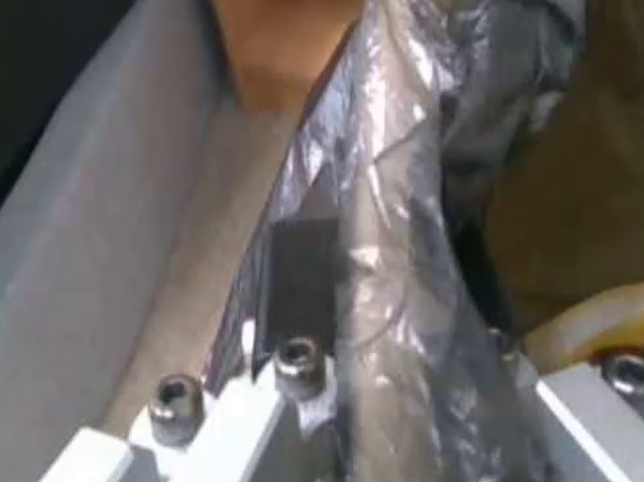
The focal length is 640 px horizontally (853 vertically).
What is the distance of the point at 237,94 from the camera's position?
77.5 centimetres

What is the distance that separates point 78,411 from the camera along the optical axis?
1.596 feet

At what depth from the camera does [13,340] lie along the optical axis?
1.375 ft

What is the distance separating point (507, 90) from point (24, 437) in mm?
412

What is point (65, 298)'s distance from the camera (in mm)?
456

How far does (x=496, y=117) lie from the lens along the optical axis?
0.133 metres

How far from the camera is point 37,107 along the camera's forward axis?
0.437 meters

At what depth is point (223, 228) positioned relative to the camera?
689 mm

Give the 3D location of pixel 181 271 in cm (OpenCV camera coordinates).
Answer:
(-14.6, 2.3, 66.5)

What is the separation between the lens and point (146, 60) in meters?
0.520

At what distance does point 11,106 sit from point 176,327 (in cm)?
26.1

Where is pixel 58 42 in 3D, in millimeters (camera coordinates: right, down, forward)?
(-190, -107, 445)

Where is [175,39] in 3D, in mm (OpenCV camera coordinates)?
(-133, -137, 565)

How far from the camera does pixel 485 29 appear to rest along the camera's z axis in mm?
129
